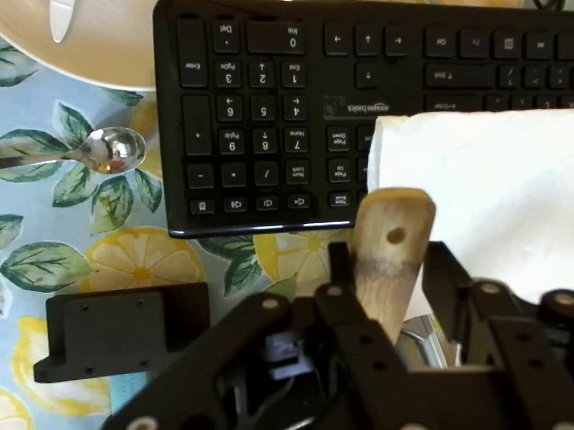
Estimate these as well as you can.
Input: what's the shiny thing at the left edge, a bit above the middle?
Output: a metal spoon
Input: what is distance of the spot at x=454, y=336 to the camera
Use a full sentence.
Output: From the viewpoint of this photo, the spot at x=454, y=336 is 13.7 cm away.
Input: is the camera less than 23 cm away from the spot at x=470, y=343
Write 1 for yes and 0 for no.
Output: 1
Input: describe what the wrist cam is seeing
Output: A black keyboard lies upside down to the camera on a light blue tablecloth printed with lemons and leaves, with a white sheet over part of it. The dark gripper at the bottom has a wooden handle with a hole in it between its fingers. A metal spoon, part of a tan round dish and a black plastic part are on the left.
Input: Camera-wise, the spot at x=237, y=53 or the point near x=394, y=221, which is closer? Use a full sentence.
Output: Comparing the spot at x=237, y=53 with the point near x=394, y=221, the nearer to the camera is the point near x=394, y=221.
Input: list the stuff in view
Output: A black keyboard, a metal spoon, a wooden handle, a white sheet, a black plastic part, part of a tan round dish, a lemon-print tablecloth and the gripper.
